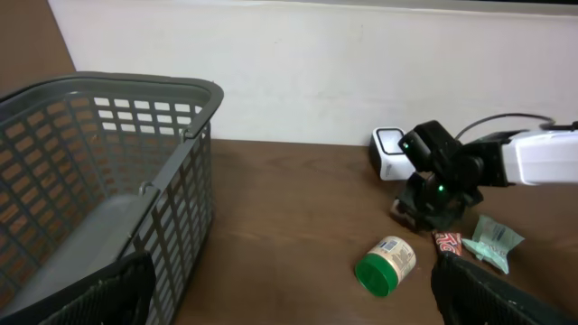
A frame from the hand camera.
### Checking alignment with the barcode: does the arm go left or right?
right

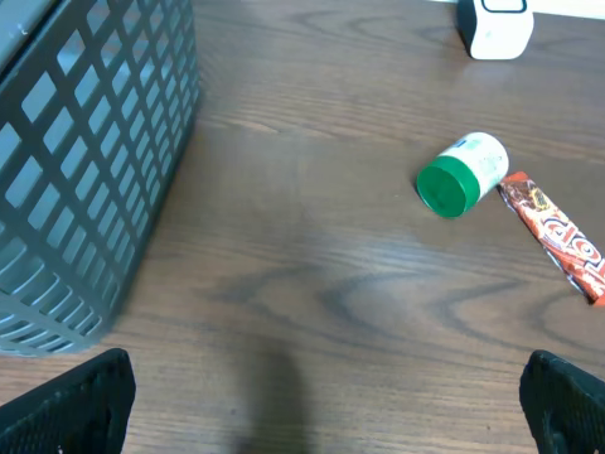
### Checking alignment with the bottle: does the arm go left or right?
right

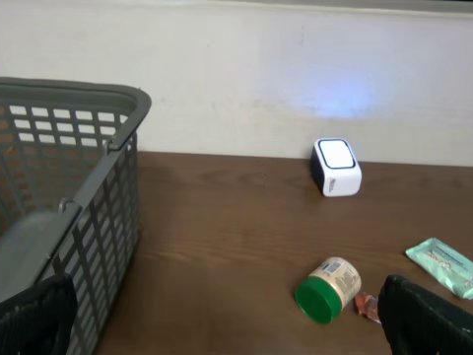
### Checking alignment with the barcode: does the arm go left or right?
right

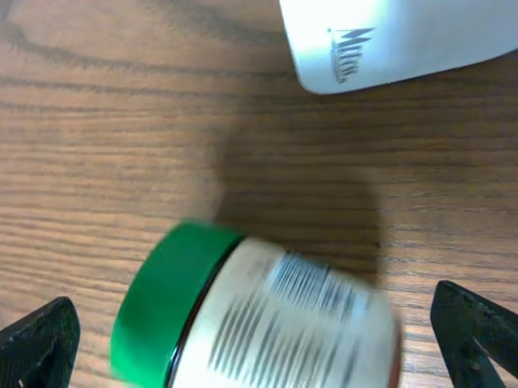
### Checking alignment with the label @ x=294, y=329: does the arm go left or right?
right

